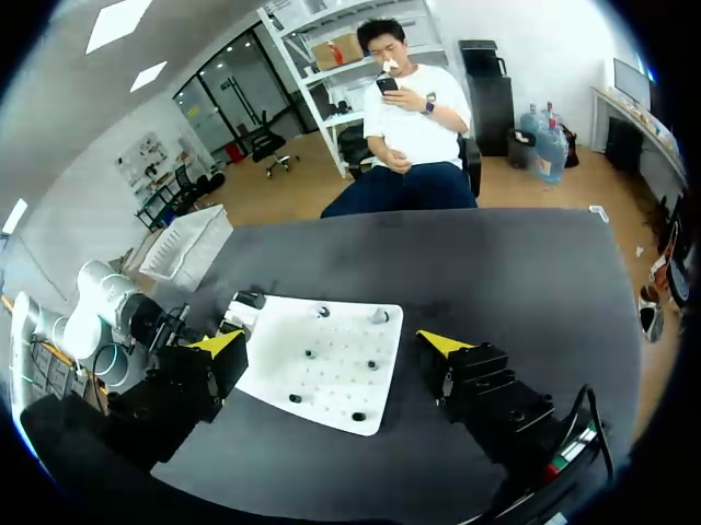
<question>how much behind the spot at pixel (150, 265) is the spot at pixel (456, 98)
(Unit: millimetres)</question>
<answer>147 mm</answer>
<question>The spot at pixel (323, 420) is how far from the camera (millimetres)?</question>
<answer>209 mm</answer>
<question>Which would the camera see as farther away: the spot at pixel (513, 328) or the spot at pixel (351, 131)?</question>
<answer>The spot at pixel (351, 131)</answer>
<question>Which is nearer in depth, the spot at pixel (357, 176) or the spot at pixel (320, 326)?</question>
<answer>The spot at pixel (320, 326)</answer>
<question>distance the spot at pixel (150, 265) and the spot at pixel (323, 420)
(Unit: millimetres)</question>
<answer>742 mm</answer>
<question>Tell me how far it is between the spot at pixel (357, 176) and the spot at pixel (456, 98). (Unit: millimetres)</question>
<answer>593 mm</answer>
